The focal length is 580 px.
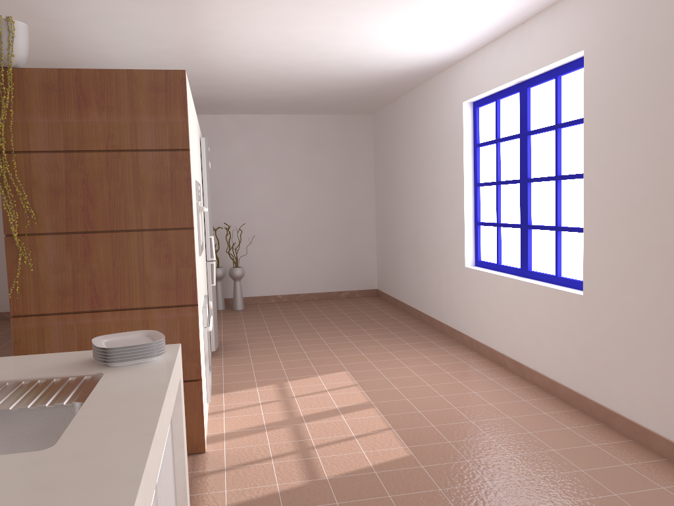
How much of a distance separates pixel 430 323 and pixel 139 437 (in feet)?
16.4

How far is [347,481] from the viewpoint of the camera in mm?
2742

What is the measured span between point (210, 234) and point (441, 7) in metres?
2.62

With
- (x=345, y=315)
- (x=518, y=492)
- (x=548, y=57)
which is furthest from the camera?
(x=345, y=315)

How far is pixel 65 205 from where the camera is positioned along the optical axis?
288 cm

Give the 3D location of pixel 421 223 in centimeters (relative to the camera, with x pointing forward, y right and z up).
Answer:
(624, 90, 31)

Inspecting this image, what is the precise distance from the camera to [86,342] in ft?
9.69

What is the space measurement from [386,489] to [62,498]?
1.89 metres

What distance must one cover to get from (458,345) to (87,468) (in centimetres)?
440

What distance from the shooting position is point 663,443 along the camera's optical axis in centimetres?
289

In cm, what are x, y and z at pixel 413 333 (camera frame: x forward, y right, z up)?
(579, 76, -79)

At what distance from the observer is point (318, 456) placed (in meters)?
3.03

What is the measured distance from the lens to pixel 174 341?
9.97ft

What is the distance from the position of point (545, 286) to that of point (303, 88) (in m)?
3.36

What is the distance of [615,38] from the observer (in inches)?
122

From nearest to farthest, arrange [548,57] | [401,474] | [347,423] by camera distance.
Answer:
[401,474]
[347,423]
[548,57]

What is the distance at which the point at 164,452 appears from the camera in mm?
1824

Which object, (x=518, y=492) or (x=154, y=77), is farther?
(x=154, y=77)

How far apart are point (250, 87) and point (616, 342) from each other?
4.19m

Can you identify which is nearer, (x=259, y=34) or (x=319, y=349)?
(x=259, y=34)

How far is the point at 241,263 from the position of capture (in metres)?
7.76

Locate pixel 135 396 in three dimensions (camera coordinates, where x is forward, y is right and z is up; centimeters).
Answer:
(159, -55, -39)

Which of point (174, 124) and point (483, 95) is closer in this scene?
point (174, 124)
